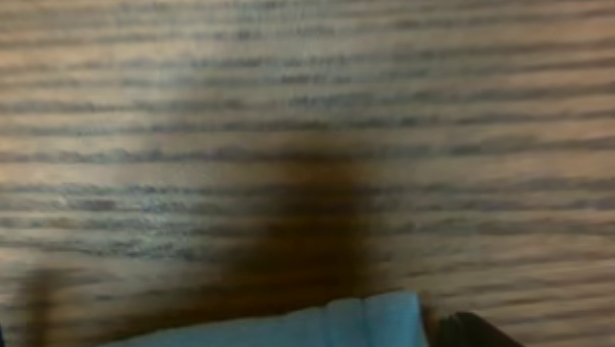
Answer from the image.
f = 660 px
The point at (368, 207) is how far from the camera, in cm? around 11.8 centimeters
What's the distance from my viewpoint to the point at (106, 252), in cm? around 11.4 centimeters
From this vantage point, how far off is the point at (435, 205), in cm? around 11.9 centimeters
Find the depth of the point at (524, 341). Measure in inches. around 4.7 inches
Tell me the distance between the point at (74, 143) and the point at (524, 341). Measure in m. around 0.085 meters
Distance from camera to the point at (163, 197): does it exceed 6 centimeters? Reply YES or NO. YES
